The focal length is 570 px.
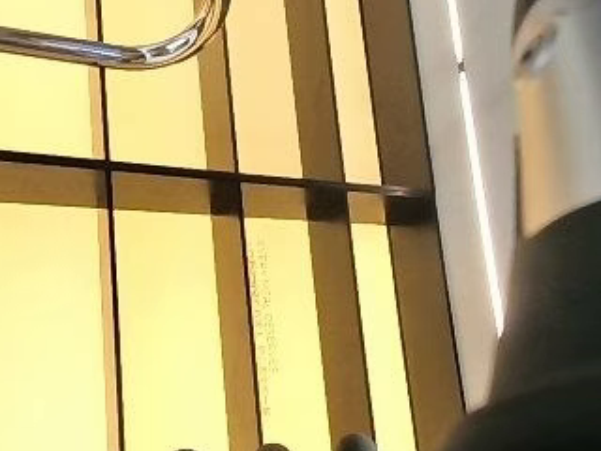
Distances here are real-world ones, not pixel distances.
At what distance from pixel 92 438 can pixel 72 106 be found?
1.278 ft

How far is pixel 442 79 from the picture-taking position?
821mm

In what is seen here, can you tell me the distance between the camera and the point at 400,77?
2.962ft

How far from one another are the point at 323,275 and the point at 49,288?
0.35m

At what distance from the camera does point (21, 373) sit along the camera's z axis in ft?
1.98

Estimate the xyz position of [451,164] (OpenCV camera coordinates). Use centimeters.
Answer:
(20.5, -8.0, 79.3)

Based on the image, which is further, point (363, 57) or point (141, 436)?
point (363, 57)

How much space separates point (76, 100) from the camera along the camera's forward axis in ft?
2.37

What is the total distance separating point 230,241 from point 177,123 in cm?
16.3

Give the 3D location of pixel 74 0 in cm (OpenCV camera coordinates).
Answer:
(-28.5, -27.9, 78.7)

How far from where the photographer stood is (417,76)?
2.846 ft

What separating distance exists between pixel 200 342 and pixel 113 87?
33.2 centimetres

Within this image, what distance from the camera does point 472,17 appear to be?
78.1 centimetres

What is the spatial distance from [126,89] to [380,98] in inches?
15.40

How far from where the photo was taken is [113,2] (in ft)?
2.58

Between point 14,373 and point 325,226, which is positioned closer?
point 14,373

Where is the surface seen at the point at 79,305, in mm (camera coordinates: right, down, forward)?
(-248, 90, 647)

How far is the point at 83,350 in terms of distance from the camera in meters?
0.63

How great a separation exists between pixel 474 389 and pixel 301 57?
53.5 cm

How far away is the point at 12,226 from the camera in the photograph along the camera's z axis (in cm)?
64.7
